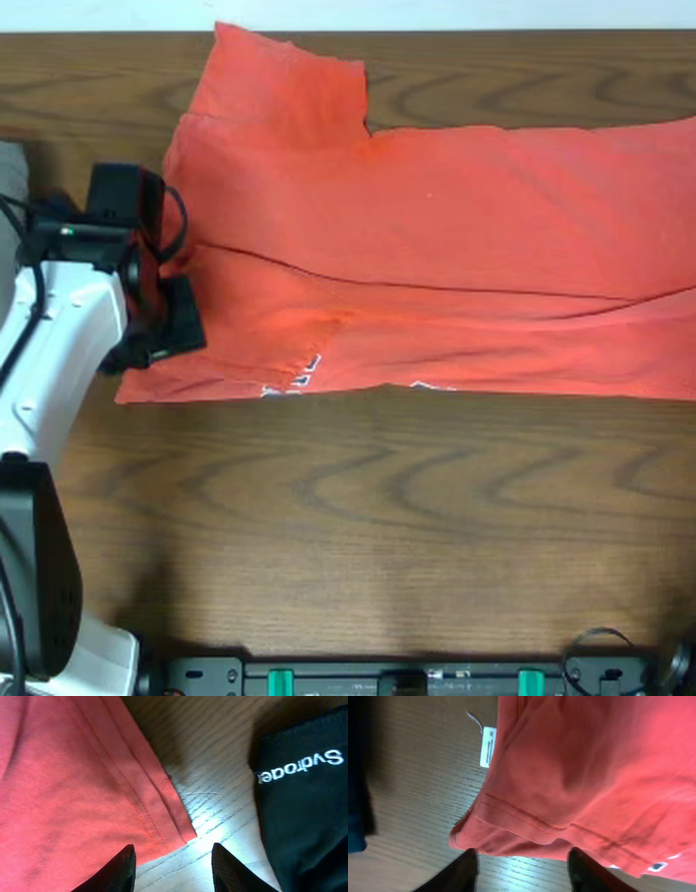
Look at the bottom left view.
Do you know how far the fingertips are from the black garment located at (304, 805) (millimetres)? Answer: 95 mm
